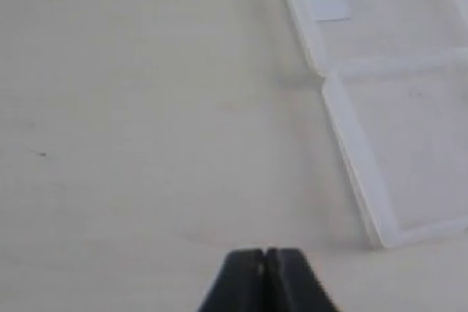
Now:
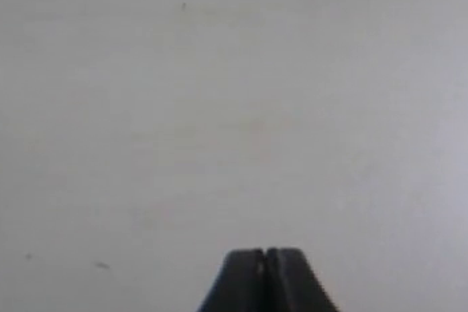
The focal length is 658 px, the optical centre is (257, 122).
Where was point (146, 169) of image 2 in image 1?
out of view
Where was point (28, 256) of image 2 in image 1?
out of view
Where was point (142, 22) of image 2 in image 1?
out of view
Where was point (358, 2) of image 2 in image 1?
out of view
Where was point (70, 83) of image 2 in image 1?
out of view
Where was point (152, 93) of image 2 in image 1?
out of view
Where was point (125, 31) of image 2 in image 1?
out of view
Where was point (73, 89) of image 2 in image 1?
out of view
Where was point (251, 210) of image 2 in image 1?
out of view
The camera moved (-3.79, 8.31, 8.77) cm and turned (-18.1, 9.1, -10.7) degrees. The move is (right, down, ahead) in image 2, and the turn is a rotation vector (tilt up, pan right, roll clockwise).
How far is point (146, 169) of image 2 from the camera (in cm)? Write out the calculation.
In image 1: out of view, so can't triangulate
Estimated depth ≈ 17.6 cm
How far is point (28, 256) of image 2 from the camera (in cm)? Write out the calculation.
In image 1: out of view, so can't triangulate
Estimated depth ≈ 16.0 cm
